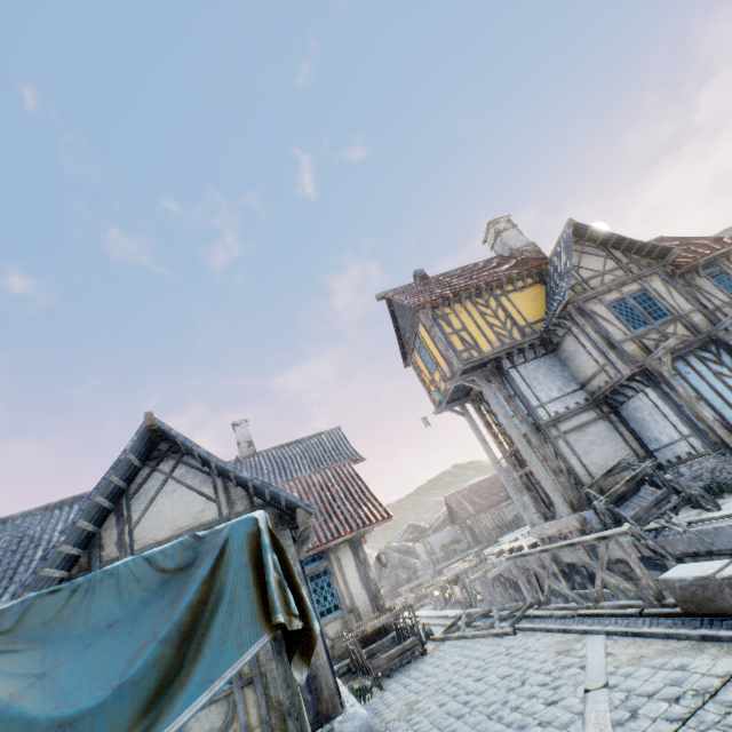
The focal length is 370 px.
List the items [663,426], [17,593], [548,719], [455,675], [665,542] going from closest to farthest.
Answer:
1. [548,719]
2. [17,593]
3. [455,675]
4. [665,542]
5. [663,426]

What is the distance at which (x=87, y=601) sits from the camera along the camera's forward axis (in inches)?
139

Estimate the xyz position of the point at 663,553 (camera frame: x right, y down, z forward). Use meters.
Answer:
(7.03, 4.41, 8.64)

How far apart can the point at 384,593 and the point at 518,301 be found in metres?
44.1

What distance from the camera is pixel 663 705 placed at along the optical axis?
3.40 m

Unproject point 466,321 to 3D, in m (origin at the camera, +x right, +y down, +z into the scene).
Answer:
(4.05, -1.78, 14.80)

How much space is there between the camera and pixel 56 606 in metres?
3.48

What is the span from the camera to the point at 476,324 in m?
14.7

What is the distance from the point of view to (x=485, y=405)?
16.5 metres

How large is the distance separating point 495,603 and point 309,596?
19493mm

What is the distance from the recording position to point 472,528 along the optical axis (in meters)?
40.3

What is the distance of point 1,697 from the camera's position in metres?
2.88

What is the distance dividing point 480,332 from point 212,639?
522 inches

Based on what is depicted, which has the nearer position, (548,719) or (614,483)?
(548,719)

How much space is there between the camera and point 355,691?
8.01m

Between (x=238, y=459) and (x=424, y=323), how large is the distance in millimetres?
12548

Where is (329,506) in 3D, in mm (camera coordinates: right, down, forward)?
(-1304, 5072, 13250)

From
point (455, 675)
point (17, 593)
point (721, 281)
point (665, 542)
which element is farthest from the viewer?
point (721, 281)

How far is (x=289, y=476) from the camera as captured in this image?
18.3 metres

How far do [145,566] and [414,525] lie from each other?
6228 cm

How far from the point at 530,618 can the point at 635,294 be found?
11.5 metres

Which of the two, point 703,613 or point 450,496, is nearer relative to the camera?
point 703,613

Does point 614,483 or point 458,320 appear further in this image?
point 458,320
